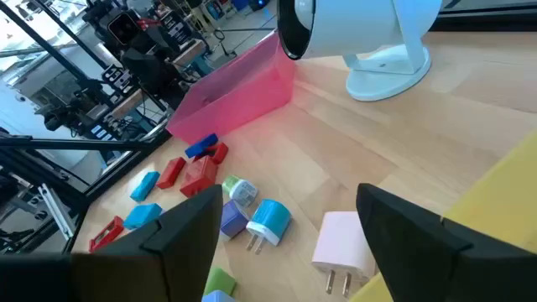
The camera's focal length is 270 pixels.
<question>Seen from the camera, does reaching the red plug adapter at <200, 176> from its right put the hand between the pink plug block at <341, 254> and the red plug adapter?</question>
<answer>yes</answer>
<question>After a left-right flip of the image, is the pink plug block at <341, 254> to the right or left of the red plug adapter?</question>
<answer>left</answer>
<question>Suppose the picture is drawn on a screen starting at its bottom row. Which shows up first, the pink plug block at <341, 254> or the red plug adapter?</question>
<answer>the pink plug block</answer>
